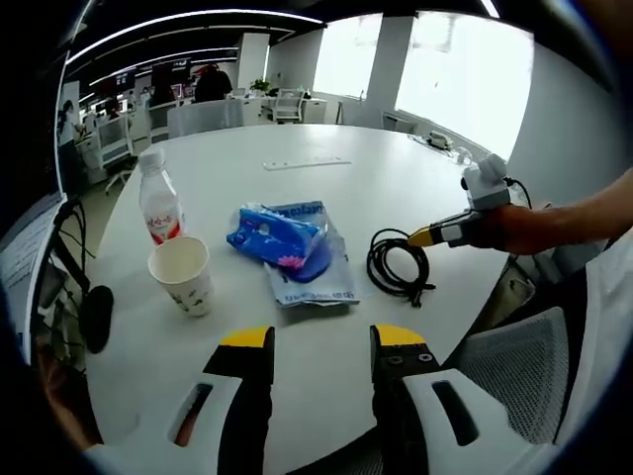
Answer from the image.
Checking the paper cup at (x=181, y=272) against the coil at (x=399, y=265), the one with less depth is the paper cup.
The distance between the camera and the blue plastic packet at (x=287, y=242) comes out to 29.6cm.
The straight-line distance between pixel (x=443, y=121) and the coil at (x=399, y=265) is 263.4cm.
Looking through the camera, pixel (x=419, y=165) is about 82.7cm away.
